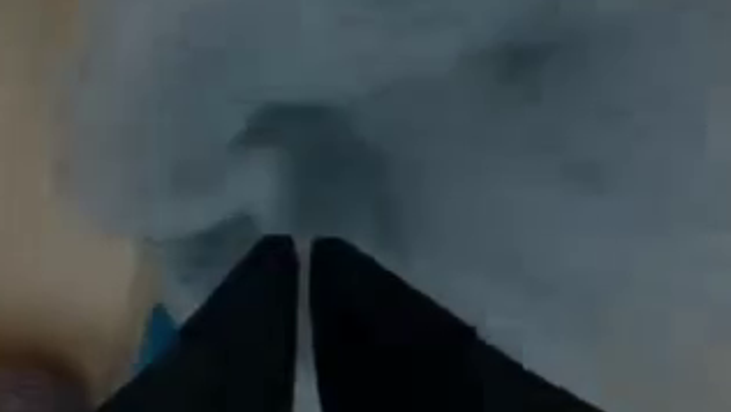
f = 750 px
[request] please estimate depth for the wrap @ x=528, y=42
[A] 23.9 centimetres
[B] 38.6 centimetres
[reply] A
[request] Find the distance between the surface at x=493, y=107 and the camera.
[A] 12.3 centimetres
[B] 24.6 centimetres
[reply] B
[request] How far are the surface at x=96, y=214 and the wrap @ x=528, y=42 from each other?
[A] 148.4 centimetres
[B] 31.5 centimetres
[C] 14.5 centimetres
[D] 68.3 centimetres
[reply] C
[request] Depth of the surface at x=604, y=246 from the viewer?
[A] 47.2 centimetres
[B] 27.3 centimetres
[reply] B
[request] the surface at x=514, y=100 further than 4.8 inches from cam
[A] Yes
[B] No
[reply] A
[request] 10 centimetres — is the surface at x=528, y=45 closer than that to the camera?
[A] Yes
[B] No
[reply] B
